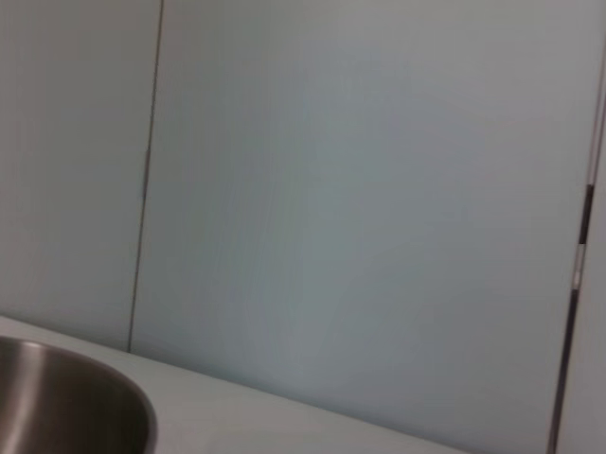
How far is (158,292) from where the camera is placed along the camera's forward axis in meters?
0.587

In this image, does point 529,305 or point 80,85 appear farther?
point 80,85

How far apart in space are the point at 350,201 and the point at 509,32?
18.1 cm

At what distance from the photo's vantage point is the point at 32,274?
654 millimetres

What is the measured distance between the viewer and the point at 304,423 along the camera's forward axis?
46.4 centimetres

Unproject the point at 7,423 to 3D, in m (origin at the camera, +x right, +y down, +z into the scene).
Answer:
(-0.137, 0.088, 0.262)

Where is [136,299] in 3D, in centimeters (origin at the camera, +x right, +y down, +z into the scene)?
(-18.0, 7.4, 60.0)

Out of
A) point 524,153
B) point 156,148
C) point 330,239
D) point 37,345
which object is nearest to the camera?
point 37,345

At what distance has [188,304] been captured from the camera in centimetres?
57.2

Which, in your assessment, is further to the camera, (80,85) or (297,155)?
(80,85)

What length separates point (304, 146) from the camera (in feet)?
1.686

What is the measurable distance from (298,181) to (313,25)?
0.138 meters

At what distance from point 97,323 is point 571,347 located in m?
0.463

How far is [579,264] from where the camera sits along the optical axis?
424mm

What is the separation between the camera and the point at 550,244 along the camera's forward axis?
0.432m

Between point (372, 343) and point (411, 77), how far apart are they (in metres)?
0.227

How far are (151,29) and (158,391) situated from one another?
352 mm

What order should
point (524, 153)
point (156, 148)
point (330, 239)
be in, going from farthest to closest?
1. point (156, 148)
2. point (330, 239)
3. point (524, 153)

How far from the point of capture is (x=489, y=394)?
17.87 inches

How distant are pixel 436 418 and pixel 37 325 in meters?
0.450

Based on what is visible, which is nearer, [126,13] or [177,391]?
[177,391]

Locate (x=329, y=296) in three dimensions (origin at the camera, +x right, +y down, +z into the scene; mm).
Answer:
(17, 61, 509)

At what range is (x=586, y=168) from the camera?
1.380ft
